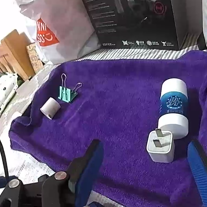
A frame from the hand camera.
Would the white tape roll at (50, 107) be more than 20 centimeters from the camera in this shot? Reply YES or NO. YES
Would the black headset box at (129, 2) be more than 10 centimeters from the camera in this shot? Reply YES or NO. YES
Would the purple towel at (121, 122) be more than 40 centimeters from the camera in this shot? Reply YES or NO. NO
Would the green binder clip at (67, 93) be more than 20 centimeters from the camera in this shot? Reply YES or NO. YES
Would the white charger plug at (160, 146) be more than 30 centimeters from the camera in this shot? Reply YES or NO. NO
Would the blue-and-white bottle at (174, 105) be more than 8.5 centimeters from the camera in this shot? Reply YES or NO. YES
